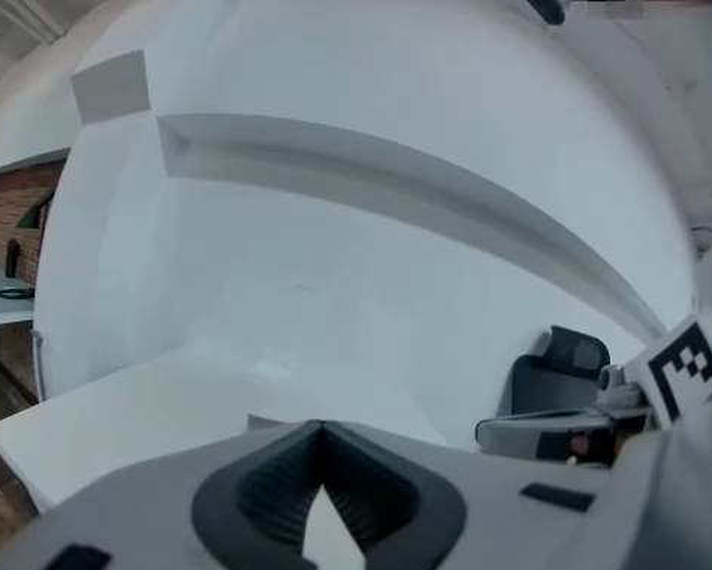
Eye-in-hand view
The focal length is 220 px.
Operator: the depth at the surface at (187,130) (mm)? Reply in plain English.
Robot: Seen from the camera, the surface at (187,130) lies at a depth of 567 mm.
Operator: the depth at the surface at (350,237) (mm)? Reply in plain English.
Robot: Seen from the camera, the surface at (350,237) lies at a depth of 705 mm.
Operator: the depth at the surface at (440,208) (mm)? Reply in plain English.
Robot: Seen from the camera, the surface at (440,208) lies at a depth of 763 mm.
